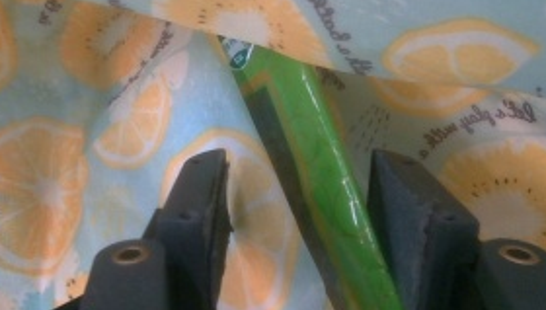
Prompt: Of the two, the spot at (490, 160) and the spot at (47, 256), which one is farther back? Answer in a sentence.
Response: Of the spot at (490, 160) and the spot at (47, 256), the camera is farther from the spot at (47, 256).

Prompt: How far is the spot at (86, 244) from me, looking through this camera? Answer in millimetres. Answer in a sentence.
Response: Along the camera's viewing axis, the spot at (86, 244) is 128 mm out.

Prompt: Checking: how far is the spot at (295, 90) from my camera right now? Answer in millimetres. Answer in a sentence.
Response: The range from the camera to the spot at (295, 90) is 93 mm.

